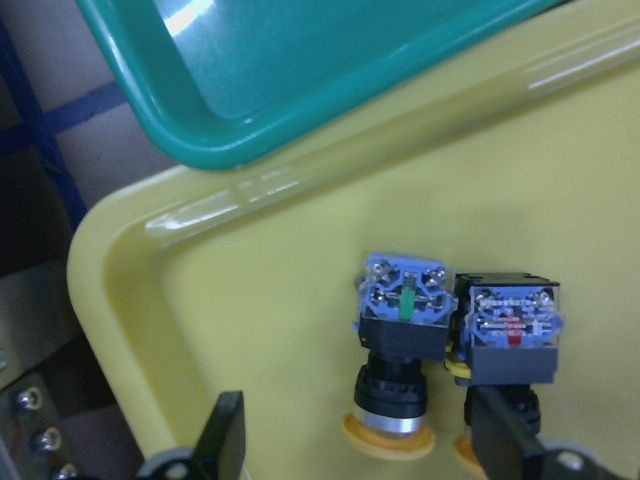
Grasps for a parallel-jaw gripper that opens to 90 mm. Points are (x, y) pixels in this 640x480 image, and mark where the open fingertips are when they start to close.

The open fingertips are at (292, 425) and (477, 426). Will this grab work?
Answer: Yes

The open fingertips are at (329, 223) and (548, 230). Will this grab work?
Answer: No

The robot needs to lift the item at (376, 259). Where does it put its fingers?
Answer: [[454, 204], [456, 414]]

